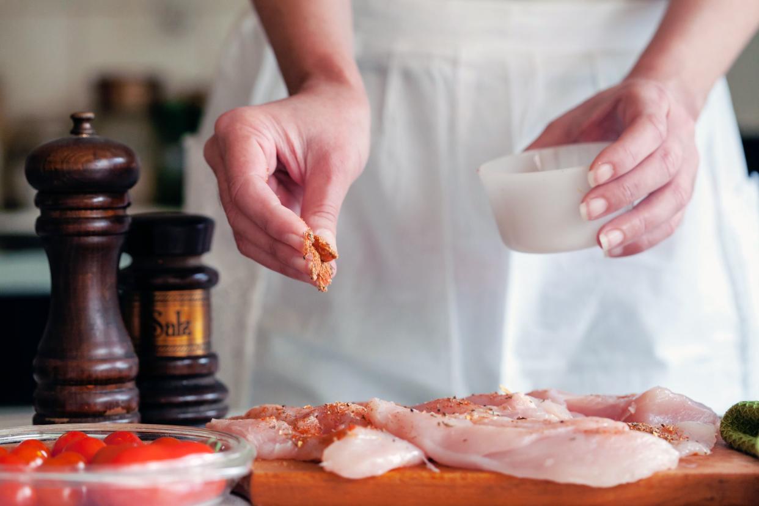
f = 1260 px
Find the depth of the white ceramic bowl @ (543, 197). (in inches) 30.3in
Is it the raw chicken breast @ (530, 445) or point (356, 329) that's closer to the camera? The raw chicken breast @ (530, 445)
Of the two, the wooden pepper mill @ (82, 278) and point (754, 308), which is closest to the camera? The wooden pepper mill @ (82, 278)
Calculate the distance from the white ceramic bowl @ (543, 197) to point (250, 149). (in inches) 7.1in
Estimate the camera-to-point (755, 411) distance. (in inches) 25.7in
